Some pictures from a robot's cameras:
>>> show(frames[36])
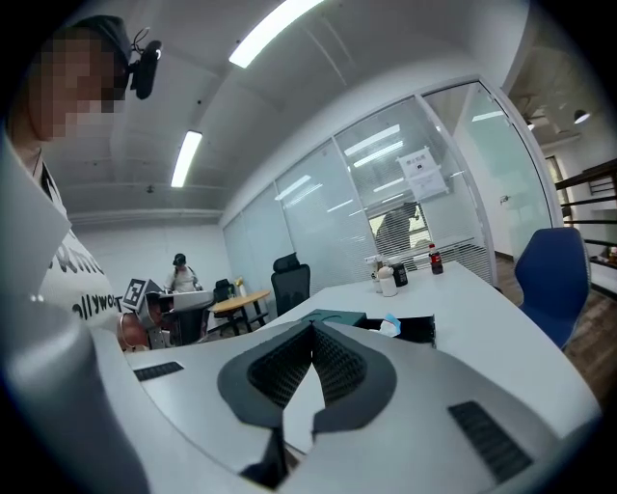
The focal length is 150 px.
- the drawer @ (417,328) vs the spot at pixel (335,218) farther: The spot at pixel (335,218).
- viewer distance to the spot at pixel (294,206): 6.5 ft.
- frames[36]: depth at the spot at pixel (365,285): 3.1 ft.
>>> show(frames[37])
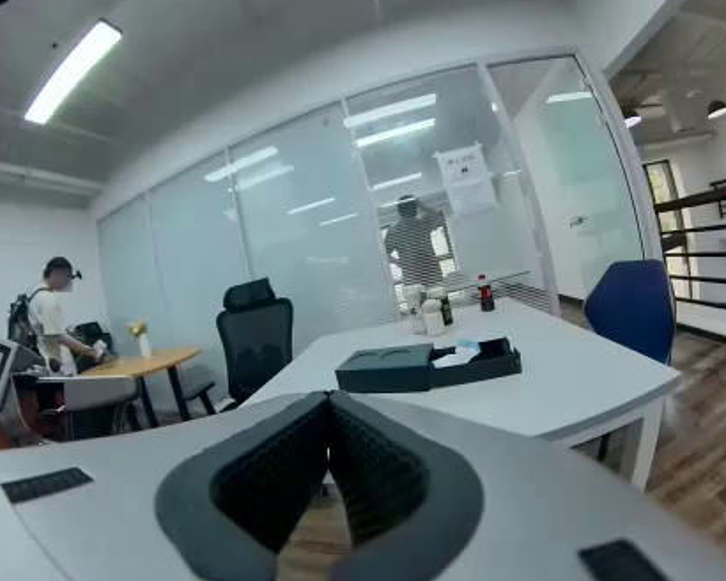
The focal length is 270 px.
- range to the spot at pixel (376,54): 5.6 ft.
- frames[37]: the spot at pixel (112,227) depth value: 7.5 ft.
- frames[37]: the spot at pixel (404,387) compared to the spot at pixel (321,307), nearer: The spot at pixel (404,387).
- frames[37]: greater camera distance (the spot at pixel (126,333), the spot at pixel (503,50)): The spot at pixel (126,333).
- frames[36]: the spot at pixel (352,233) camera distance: 5.1 ft.
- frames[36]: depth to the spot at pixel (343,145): 4.9 ft.
